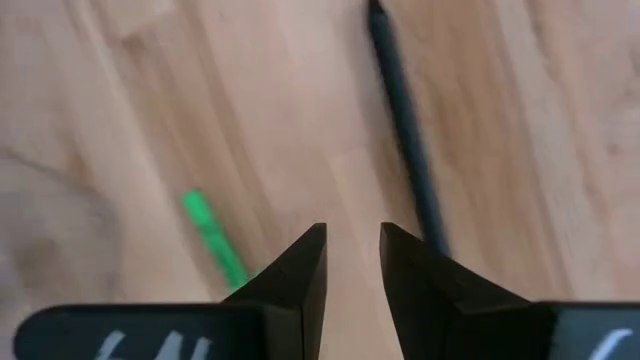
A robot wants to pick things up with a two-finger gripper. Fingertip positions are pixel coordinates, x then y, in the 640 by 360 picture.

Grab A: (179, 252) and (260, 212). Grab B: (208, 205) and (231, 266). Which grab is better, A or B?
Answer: A

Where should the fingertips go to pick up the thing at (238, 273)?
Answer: [[194, 245], [246, 225]]

